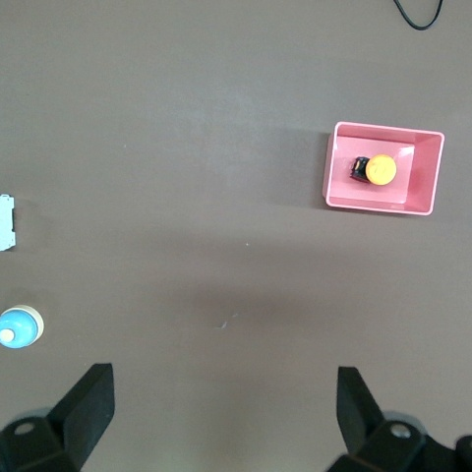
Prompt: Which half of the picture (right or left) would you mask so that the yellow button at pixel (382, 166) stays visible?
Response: Left.

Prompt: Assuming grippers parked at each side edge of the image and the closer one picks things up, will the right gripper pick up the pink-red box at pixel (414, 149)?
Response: Yes.

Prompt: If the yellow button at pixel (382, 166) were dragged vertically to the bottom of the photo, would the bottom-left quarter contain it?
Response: No.

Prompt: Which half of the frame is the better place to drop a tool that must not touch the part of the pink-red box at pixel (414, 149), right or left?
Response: Left.

